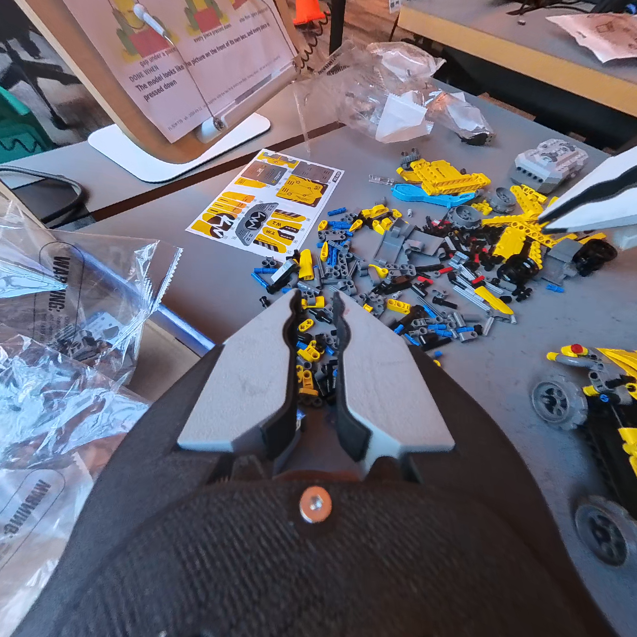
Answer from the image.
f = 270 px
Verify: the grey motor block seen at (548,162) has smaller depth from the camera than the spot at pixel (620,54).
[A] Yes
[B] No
[A] Yes
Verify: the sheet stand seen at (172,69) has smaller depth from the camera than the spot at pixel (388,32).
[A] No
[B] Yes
[B] Yes
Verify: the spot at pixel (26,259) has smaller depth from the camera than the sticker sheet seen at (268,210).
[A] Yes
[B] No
[A] Yes
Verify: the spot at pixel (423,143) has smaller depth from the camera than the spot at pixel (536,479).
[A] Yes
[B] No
[B] No
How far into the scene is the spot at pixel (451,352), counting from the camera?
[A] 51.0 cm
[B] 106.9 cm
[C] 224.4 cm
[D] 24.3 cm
[D] 24.3 cm
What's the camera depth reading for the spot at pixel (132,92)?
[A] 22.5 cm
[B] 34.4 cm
[A] 22.5 cm
